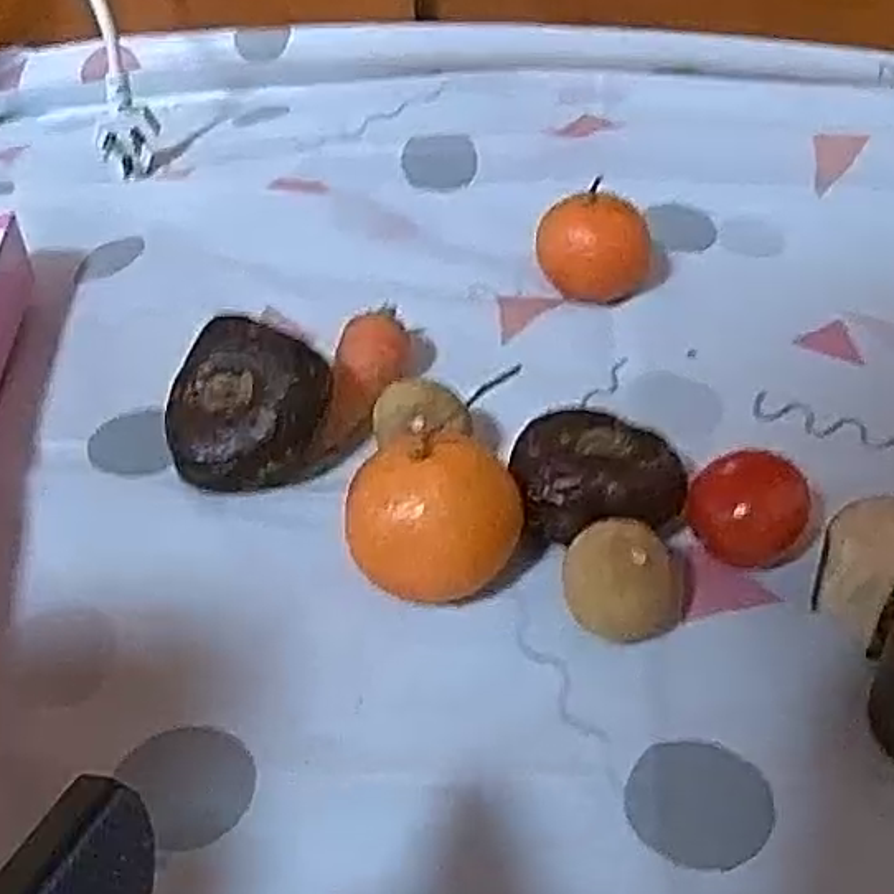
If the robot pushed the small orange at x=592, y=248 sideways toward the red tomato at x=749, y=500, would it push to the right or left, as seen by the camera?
right
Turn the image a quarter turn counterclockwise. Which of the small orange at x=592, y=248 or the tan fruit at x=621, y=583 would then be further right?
the tan fruit
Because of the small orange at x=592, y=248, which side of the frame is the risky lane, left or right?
right
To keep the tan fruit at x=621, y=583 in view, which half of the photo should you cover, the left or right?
left
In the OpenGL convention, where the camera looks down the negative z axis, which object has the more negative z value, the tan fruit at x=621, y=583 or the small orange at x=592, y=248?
the small orange
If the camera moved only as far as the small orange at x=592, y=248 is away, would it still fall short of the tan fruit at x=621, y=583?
no
